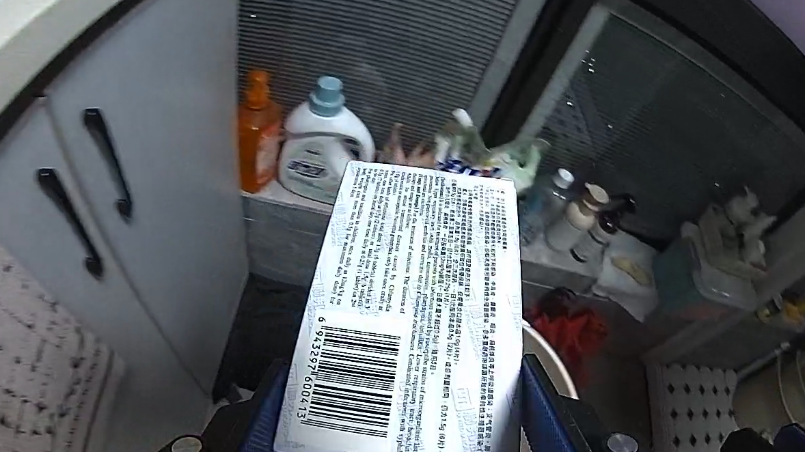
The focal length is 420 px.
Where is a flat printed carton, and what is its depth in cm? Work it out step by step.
Location: (422, 313)
Edges: (304, 310), (522, 341)
Apparent span = sqrt((522 - 304)**2 + (341 - 310)**2) = 220 px
True span ~ 6.3 cm
Depth = focal length * true span / apparent span = 420 * 6.3 / 220 = 12.0 cm
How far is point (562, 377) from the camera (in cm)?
36.1
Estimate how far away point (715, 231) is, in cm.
78.5
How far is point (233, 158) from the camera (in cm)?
64.4
